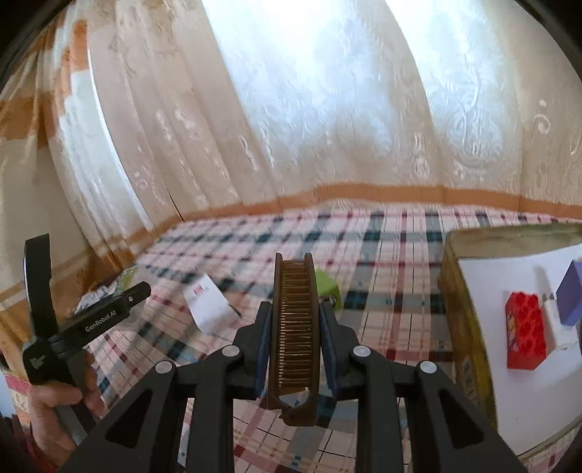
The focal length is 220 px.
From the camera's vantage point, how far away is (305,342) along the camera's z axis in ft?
0.337

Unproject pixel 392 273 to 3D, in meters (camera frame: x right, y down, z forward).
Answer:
(0.105, 0.024, 0.221)

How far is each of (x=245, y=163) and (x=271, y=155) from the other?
57 millimetres

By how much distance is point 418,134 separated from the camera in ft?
0.780

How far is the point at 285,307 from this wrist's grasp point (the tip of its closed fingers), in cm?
1.6

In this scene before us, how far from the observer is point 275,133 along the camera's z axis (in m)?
0.317

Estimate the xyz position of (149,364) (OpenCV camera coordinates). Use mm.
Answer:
(-165, 130, 193)

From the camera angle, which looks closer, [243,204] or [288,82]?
[288,82]

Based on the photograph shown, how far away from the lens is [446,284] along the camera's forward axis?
16.3cm

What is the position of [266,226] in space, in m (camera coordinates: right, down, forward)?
(-0.047, -0.043, 0.390)

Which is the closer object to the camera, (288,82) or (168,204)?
(288,82)

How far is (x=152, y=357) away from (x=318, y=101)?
0.420 m

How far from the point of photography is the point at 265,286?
0.848 ft

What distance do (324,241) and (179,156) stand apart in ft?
1.205

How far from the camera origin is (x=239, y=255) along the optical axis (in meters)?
0.335

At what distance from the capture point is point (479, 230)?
159 mm

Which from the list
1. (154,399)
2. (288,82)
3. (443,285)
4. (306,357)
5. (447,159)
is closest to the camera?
(154,399)

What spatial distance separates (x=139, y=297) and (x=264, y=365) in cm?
18.6

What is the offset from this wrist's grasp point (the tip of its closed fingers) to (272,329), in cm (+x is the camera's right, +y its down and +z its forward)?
(-1.2, 0.3, -2.3)

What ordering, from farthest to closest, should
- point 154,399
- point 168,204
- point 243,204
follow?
point 168,204 → point 243,204 → point 154,399

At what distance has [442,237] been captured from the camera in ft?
0.782

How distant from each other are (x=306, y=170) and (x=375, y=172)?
0.116 m

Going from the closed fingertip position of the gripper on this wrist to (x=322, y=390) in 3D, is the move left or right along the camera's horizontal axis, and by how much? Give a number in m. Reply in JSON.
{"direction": "right", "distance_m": 0.020}

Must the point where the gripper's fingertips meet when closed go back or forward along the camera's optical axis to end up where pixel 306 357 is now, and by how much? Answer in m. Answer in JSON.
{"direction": "back", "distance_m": 0.031}

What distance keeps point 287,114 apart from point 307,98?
0.043m

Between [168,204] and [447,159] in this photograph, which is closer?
[447,159]

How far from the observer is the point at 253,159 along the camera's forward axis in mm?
360
